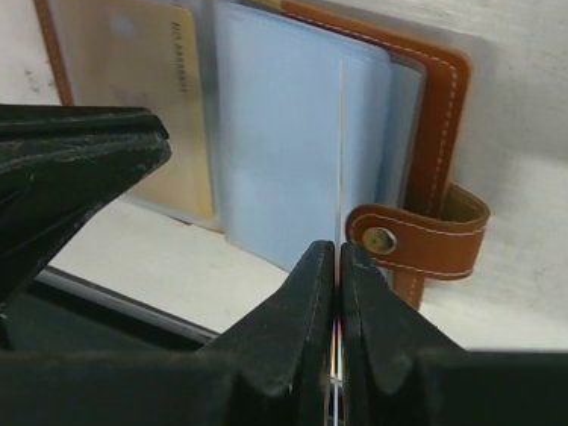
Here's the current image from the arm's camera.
What's the distance from my viewpoint to the spot at (x=502, y=335)? 211 mm
Between the spot at (x=117, y=331) and the spot at (x=362, y=47), what's the distance? 246 mm
In the actual world, the spot at (x=347, y=299) is how far from the spot at (x=502, y=335)? 128 mm
how far away is the spot at (x=362, y=47) from the camera in this shot 157 mm
Is the spot at (x=273, y=34) less than 260 mm away from where the picture was taken? yes
Work out how far the spot at (x=562, y=206) is from the camera's viewpoint. 169 mm
